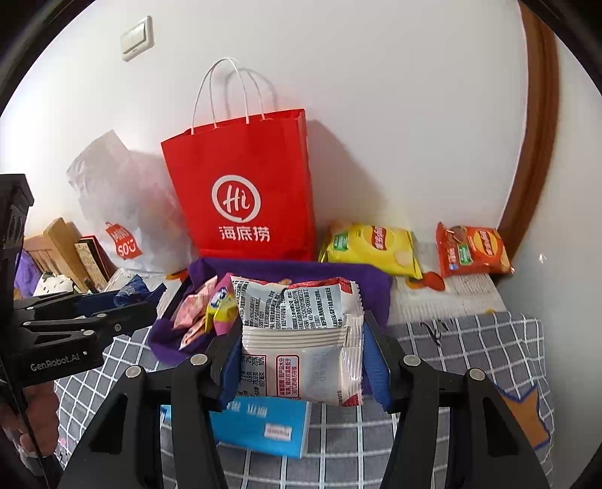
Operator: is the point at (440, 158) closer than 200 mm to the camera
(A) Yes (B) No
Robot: (B)
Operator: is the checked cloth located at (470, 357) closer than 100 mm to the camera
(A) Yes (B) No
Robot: (B)
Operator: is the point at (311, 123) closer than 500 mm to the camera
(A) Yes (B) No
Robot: (A)
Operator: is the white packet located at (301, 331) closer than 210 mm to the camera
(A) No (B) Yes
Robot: (B)
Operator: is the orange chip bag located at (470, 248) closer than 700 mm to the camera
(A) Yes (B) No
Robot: (A)
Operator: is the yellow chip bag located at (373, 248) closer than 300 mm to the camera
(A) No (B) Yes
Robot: (A)
